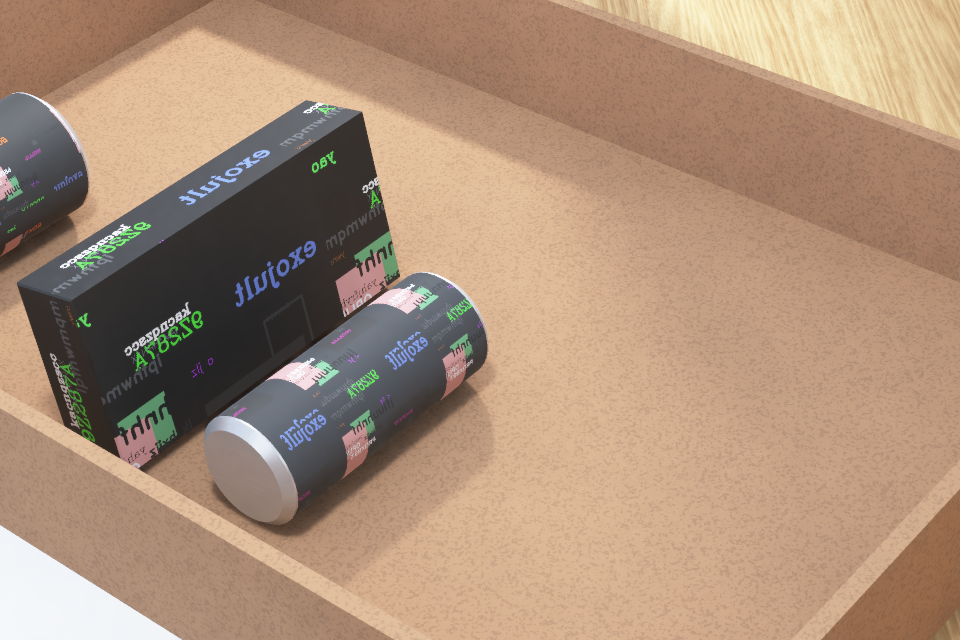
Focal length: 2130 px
d(the box at (212, 282), the spot at pixel (451, 200)) = 19 centimetres
d(the spot at pixel (750, 277), the can at (345, 398)) = 24 centimetres
d(the spot at pixel (293, 96), the spot at pixel (29, 516)) = 36 centimetres
d(the spot at pixel (916, 619), the spot at pixel (66, 34)) = 60 centimetres
the can at (345, 398) range from camera = 89 centimetres
the spot at pixel (451, 200) depth beyond the box at (212, 282) = 16 centimetres
further back: the spot at pixel (750, 277) or the spot at pixel (895, 587) = The spot at pixel (750, 277)
